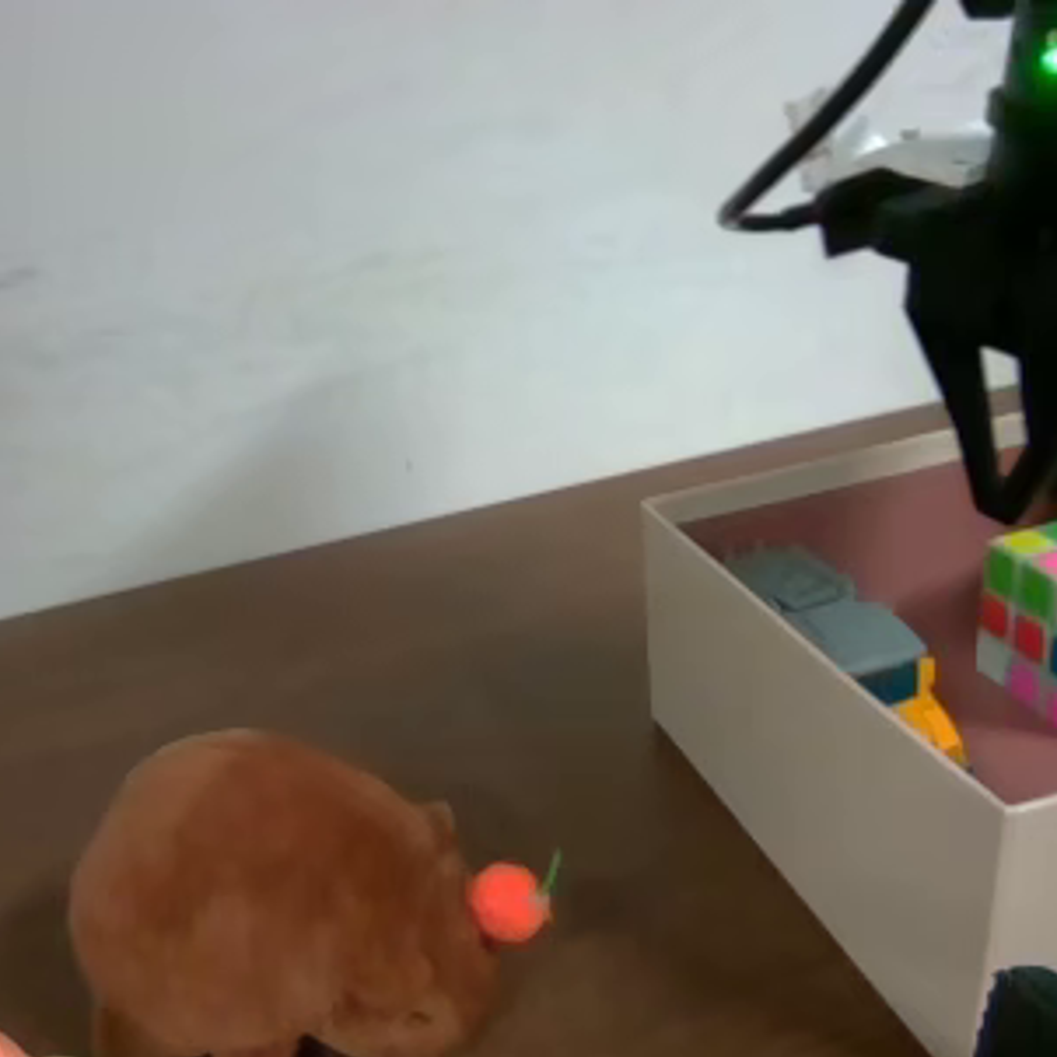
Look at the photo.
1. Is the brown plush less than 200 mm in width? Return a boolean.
True
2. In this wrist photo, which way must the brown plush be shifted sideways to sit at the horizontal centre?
Right
